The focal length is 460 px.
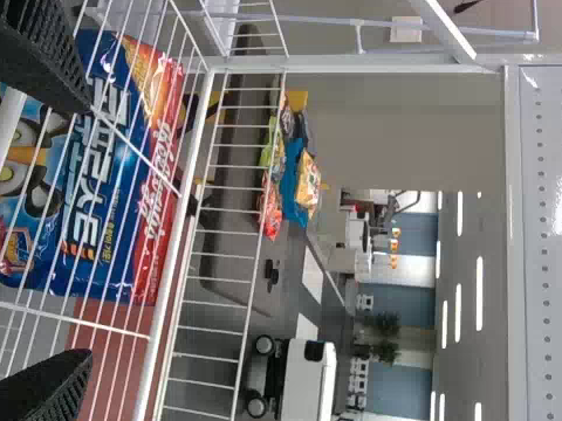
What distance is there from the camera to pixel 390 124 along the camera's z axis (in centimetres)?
183.1

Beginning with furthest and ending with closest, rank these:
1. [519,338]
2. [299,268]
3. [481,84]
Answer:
[299,268]
[481,84]
[519,338]

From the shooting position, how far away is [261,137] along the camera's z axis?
4.560ft

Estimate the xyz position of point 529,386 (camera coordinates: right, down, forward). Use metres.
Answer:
(0.211, 0.150, 0.386)

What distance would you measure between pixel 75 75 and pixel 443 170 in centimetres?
205.5

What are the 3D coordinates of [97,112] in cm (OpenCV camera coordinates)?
(-16.8, -9.0, 42.4)

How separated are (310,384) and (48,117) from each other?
3765 mm

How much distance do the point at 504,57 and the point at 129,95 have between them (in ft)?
1.30

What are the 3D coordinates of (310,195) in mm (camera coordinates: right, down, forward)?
(103, -50, 1607)

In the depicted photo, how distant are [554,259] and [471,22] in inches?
61.54

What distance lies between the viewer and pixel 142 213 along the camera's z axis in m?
0.46

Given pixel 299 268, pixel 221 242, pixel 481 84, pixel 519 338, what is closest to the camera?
pixel 519 338

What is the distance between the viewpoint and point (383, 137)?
1.91m

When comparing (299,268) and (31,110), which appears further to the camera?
(299,268)

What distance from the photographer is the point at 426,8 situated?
1.467ft

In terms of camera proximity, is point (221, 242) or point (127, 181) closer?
point (127, 181)

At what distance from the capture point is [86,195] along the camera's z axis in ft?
1.42

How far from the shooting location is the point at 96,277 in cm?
44.2

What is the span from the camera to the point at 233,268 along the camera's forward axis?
1227mm

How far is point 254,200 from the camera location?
135.9cm

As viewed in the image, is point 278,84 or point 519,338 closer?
point 519,338

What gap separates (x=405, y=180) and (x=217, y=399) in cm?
216.9

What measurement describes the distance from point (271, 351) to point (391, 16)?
2949mm
